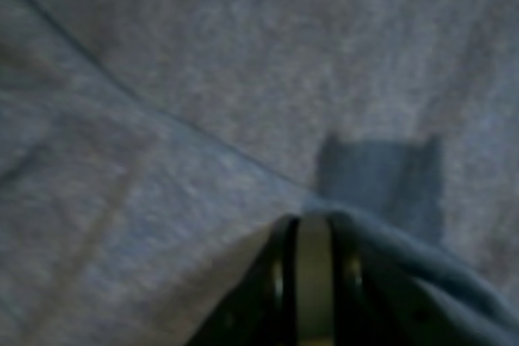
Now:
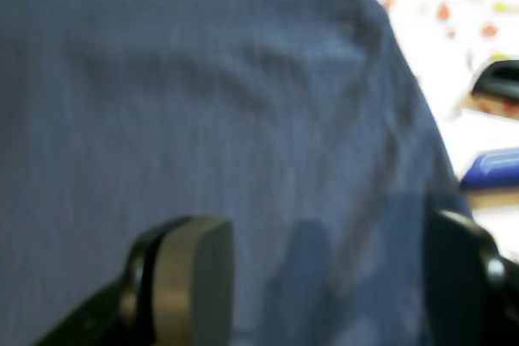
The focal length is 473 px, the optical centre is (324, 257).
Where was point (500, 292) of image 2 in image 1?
on the gripper
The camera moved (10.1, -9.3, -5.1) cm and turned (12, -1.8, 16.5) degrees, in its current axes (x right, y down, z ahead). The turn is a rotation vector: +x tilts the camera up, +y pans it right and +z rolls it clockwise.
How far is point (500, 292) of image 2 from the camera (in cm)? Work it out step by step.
Same point in image 1: it moves with the camera, so can't triangulate
Estimated depth: about 8.4 cm
